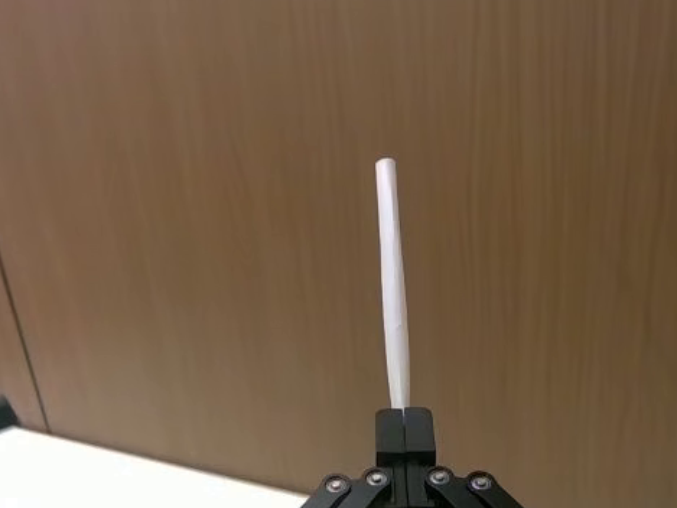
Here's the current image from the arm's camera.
- Please report the distance between the lens and the surface at (121, 202). Measure in cm. Answer in a sentence.
- I'd say 52.9cm.
- Please report the distance between the lens and the surface at (651, 368). Measure in cm. Answer in a sentence.
- I'd say 35.8cm.
- Please report the distance between the lens and the surface at (500, 410). Measure in cm. Answer in a sentence.
- I'd say 41.7cm.
- Please report the distance between the lens and the surface at (48, 491). Measure in cm. Answer in a sentence.
- I'd say 58.0cm.
- Please report the distance between the lens and the surface at (3, 130). Measure in cm. Answer in a sentence.
- I'd say 57.0cm.
- Please report the distance between the lens and the surface at (26, 367). Measure in cm. Answer in a sentence.
- I'd say 67.3cm.
- Please report the distance between the lens and the surface at (176, 442). Measure in cm. Answer in a sentence.
- It's 59.4cm away.
